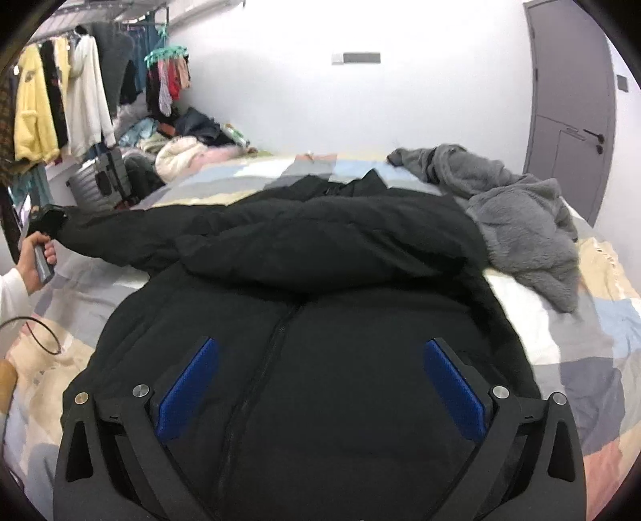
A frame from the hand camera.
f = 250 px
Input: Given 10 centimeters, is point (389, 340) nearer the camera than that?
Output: no
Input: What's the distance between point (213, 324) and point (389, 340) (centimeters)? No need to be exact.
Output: I get 17 centimeters.
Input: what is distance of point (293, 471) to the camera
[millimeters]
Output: About 120 millimeters.
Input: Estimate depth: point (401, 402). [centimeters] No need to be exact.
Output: Maybe 16 centimeters.
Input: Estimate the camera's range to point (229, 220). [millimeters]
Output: Somewhere near 337 millimeters.
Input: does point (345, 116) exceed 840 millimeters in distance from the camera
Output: yes
